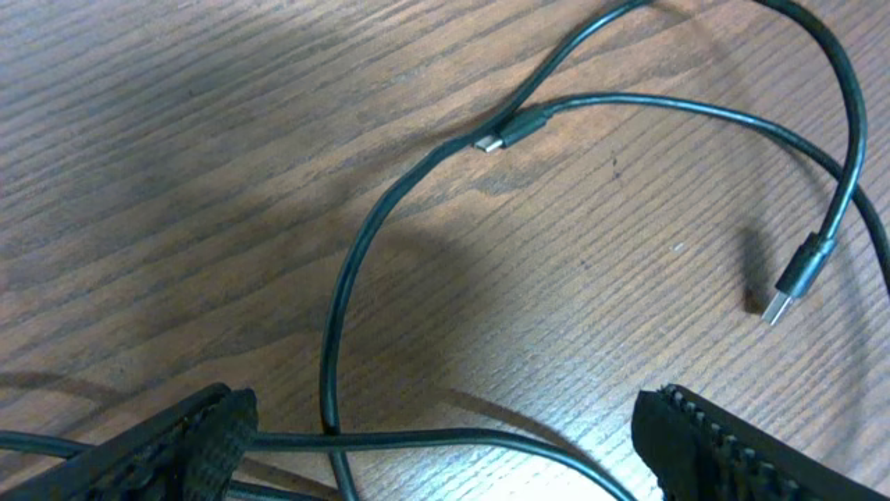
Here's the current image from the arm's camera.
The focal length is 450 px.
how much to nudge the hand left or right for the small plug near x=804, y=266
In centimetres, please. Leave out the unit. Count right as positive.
12.8

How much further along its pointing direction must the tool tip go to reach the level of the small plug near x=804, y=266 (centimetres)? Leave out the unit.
7.0

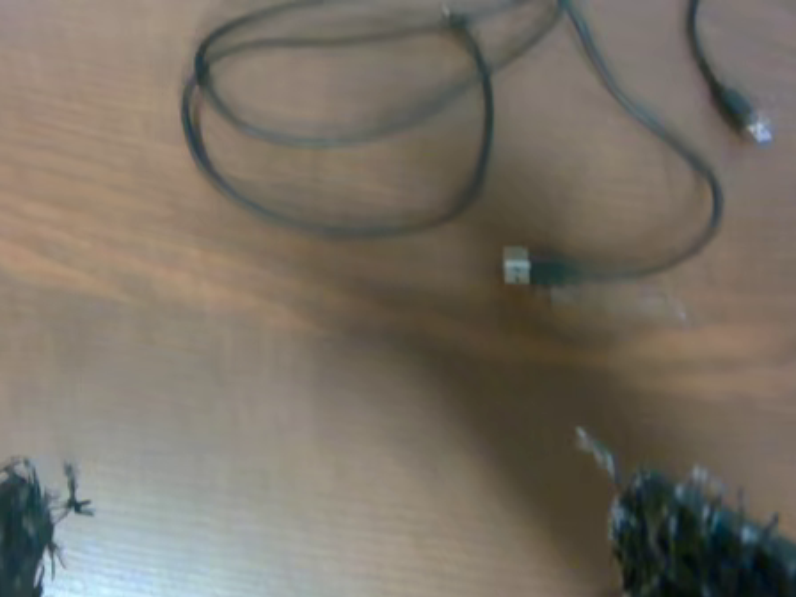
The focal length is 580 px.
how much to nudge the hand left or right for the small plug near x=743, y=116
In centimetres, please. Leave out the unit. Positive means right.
24.8

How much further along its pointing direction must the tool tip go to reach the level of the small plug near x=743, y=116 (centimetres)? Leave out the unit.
28.4

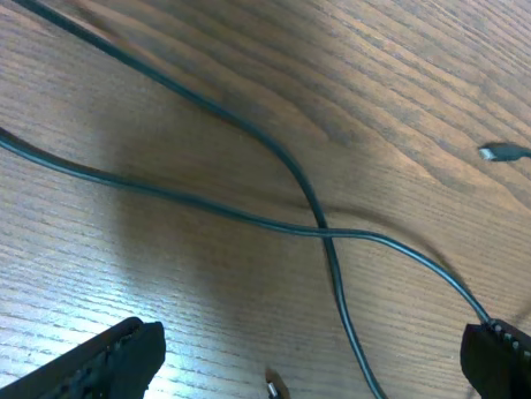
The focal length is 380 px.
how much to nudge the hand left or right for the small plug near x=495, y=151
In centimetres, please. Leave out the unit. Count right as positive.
12.1

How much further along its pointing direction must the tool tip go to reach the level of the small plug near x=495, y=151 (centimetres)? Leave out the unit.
17.0

